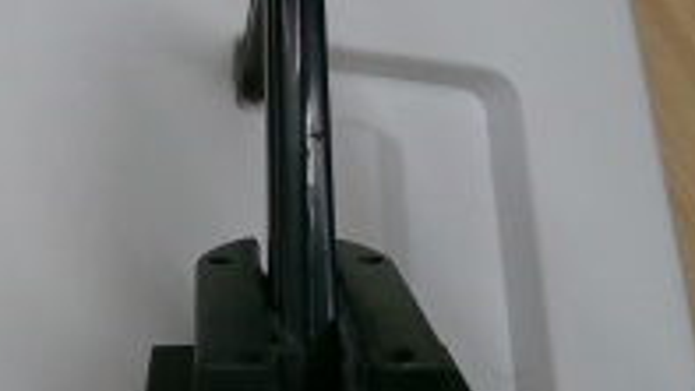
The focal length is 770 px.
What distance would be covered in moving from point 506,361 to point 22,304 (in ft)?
0.365

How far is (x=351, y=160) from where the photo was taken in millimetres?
186

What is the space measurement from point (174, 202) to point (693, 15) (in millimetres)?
172

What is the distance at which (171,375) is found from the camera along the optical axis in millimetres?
83

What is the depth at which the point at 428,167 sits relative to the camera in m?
0.193

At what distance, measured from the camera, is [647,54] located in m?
0.237

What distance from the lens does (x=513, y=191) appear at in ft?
0.643

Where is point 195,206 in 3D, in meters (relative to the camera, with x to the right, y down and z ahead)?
(-0.032, 0.002, 0.160)

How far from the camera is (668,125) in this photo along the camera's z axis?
0.233 meters

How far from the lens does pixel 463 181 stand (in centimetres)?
19.6

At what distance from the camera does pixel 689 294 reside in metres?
0.219

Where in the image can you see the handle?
[291,40]

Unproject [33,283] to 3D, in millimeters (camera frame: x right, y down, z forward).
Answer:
(-59, 16, 136)

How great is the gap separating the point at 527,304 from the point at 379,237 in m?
0.039
